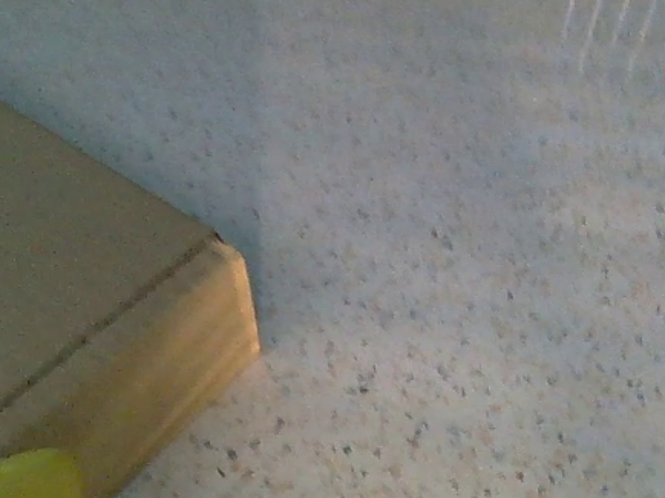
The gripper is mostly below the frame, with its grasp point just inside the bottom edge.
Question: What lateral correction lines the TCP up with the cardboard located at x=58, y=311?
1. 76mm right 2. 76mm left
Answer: 2.

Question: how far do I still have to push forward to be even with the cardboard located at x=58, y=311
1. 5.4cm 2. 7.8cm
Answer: 1.

